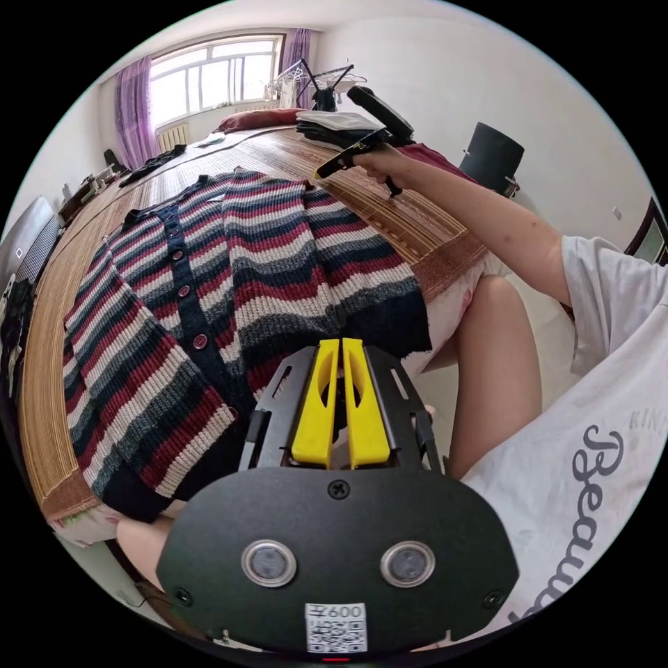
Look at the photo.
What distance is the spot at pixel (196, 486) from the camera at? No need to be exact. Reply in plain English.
Its depth is about 17 cm.
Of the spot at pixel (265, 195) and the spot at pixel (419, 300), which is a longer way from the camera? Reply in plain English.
That's the spot at pixel (265, 195).
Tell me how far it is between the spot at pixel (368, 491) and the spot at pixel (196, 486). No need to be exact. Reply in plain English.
They're about 27 cm apart.
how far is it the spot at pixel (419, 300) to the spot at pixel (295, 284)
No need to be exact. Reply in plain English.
Somewhere around 21 cm.
